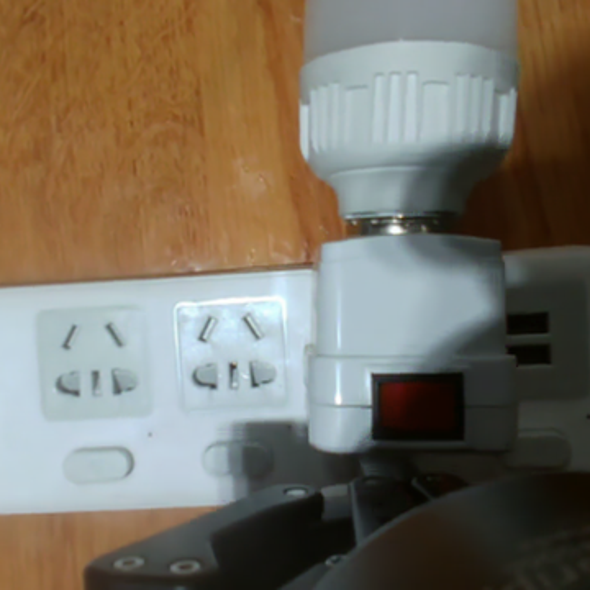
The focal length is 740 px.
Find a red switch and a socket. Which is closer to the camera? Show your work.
Red switch: at (418, 400), depth: about 15.2 cm
Socket: at (90, 338), depth: about 22.3 cm
Depths: 15.2 < 22.3
Closer: red switch
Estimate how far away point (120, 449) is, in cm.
22.3
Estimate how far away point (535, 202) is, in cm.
24.1
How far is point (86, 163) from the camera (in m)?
0.255
